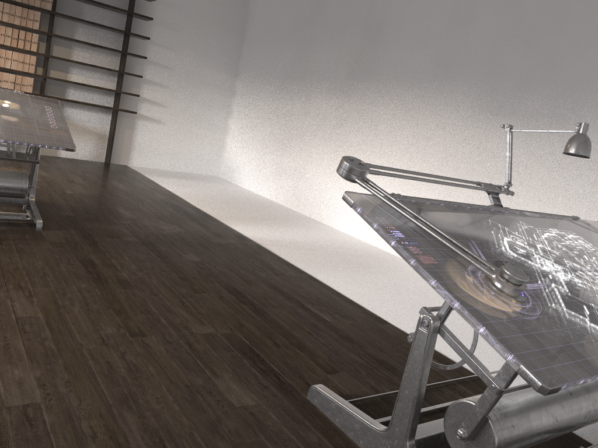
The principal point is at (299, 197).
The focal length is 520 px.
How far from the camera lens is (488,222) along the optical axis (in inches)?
86.9

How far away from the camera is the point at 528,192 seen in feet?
14.0

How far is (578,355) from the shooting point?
1.44m

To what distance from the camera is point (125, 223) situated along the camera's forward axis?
14.4 feet

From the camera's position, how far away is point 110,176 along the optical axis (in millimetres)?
6558

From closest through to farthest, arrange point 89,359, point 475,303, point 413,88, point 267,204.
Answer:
point 475,303, point 89,359, point 413,88, point 267,204

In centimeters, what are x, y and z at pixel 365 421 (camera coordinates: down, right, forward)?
(82, 25, 190)

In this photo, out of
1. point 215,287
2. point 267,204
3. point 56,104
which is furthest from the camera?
point 267,204

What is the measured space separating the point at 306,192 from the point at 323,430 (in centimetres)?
481

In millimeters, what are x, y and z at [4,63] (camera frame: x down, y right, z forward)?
(-1657, -3655, 6428)

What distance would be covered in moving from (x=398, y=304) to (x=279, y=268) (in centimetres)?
94

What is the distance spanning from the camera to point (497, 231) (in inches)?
84.4

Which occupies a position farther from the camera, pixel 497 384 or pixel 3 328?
pixel 3 328

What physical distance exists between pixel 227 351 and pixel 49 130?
2.36 metres

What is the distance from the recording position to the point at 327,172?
6.38 m

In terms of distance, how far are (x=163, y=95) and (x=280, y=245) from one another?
416 cm

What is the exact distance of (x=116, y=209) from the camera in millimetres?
4832

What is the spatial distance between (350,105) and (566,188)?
278 cm

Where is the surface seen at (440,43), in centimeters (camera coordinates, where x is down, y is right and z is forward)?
(-152, 140, 512)

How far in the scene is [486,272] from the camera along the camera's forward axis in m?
1.66

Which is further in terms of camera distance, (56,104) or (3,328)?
(56,104)

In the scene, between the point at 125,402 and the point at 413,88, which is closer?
the point at 125,402

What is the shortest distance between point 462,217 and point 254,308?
1451 millimetres
